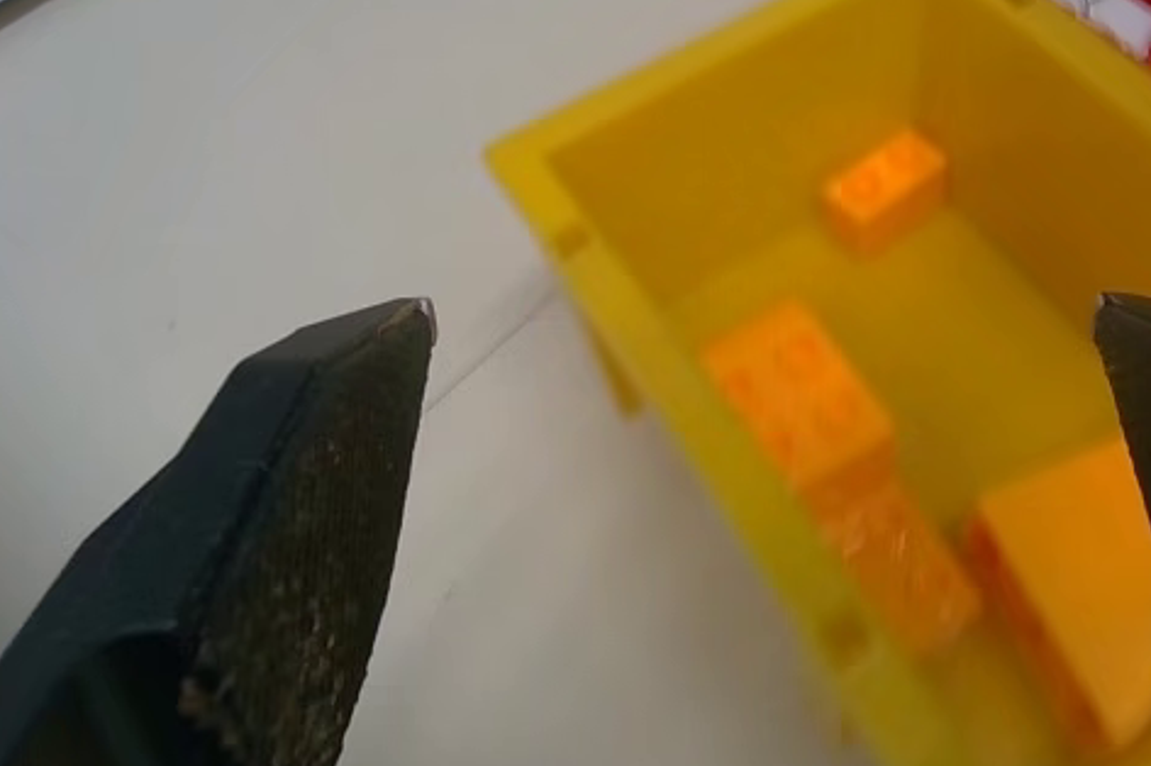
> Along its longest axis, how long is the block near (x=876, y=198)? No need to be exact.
3 centimeters
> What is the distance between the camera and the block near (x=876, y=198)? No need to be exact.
25 centimeters
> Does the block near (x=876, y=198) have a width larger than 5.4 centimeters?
no
